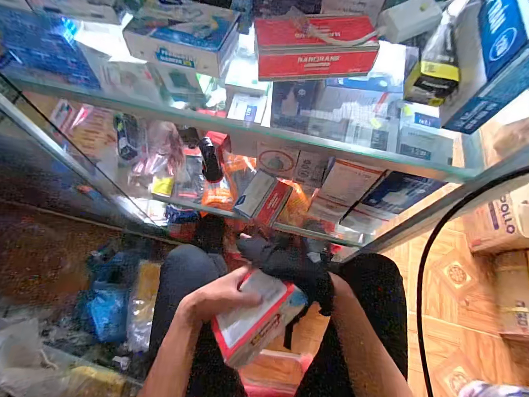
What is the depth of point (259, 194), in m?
0.670
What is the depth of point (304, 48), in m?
0.353
